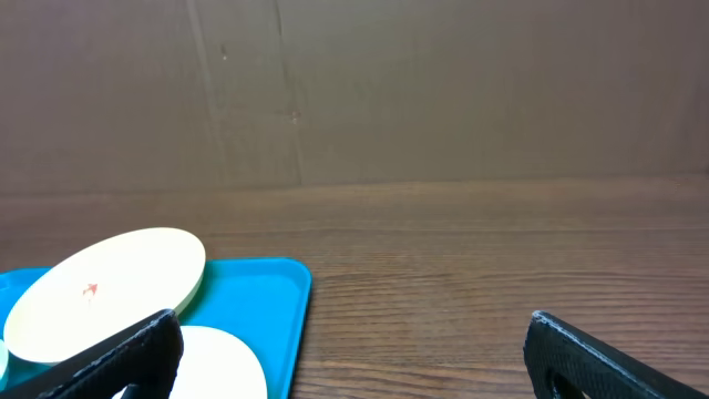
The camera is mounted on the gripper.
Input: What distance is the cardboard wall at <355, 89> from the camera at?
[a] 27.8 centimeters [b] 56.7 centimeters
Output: b
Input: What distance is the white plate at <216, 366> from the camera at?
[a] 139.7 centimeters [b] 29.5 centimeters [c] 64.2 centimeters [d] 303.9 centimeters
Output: b
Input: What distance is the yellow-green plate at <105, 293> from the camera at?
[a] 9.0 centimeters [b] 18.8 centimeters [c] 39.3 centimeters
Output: c
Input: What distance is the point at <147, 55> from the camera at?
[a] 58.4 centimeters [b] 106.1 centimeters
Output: a
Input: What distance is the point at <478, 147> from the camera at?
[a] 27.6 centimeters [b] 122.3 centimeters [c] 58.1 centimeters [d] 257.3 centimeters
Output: c
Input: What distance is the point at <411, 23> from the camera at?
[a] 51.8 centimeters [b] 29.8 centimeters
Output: a
